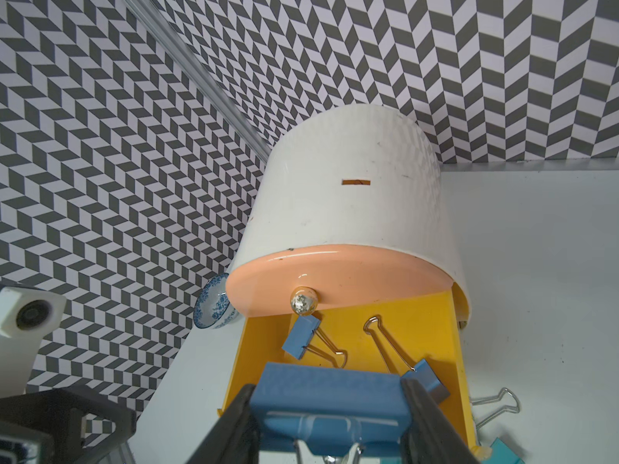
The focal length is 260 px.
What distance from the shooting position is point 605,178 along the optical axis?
12.79 inches

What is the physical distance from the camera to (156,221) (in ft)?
1.968

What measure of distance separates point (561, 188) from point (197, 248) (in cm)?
71.4

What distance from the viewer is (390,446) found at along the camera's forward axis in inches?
2.87

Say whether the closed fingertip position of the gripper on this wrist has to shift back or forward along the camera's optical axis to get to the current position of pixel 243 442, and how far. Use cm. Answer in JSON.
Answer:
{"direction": "back", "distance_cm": 2.2}

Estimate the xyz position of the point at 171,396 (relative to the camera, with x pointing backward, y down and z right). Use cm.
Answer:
(-53.2, 32.3, -28.8)

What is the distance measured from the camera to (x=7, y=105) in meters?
0.429

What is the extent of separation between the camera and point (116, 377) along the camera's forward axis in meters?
0.578

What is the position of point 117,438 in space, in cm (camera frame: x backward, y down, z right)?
(-17.5, 13.4, -13.4)

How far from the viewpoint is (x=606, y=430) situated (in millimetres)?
219

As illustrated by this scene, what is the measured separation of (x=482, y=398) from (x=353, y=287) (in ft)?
0.693

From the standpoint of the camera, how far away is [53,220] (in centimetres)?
48.0

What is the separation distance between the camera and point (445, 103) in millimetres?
395

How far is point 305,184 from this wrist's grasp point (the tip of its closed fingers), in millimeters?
155

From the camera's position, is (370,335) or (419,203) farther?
(370,335)

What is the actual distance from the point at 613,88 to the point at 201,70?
2.264ft

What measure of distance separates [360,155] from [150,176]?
539 mm

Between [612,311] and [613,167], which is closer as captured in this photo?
[612,311]

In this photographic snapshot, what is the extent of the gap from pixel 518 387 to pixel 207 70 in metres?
0.759

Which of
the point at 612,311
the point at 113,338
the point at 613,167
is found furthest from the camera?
the point at 113,338

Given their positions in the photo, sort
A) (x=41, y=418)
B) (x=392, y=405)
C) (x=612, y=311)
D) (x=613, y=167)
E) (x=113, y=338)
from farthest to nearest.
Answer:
(x=113, y=338) > (x=613, y=167) > (x=612, y=311) > (x=41, y=418) > (x=392, y=405)

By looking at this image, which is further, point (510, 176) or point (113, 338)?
point (113, 338)

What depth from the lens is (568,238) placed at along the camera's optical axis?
0.311 m

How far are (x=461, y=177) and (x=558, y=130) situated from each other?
123mm

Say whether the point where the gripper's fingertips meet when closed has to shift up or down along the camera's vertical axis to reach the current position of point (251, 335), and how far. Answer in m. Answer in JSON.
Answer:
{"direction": "down", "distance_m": 0.055}

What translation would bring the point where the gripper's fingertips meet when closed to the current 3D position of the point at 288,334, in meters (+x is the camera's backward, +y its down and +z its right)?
(-0.219, 0.063, -0.030)

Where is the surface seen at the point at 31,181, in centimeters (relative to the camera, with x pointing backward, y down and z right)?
(-45.5, -8.1, -48.4)
